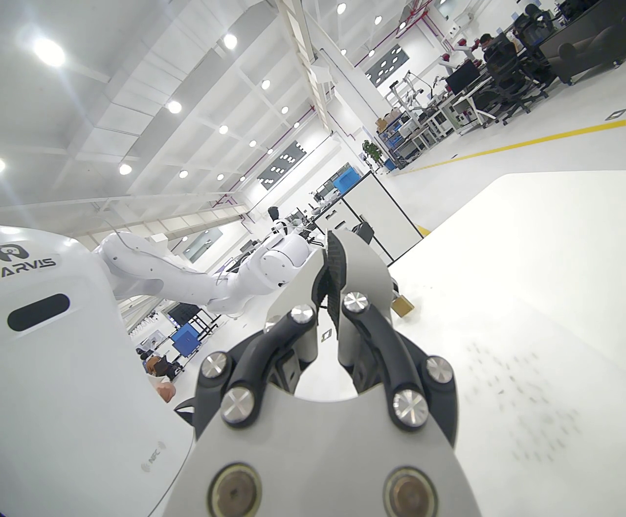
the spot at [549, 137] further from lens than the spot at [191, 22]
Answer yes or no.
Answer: No
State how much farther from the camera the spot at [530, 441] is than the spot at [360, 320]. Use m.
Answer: About 0.095m
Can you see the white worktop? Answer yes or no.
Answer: Yes
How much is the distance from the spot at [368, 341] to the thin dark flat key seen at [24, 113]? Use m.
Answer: This photo doesn't show any thin dark flat key.
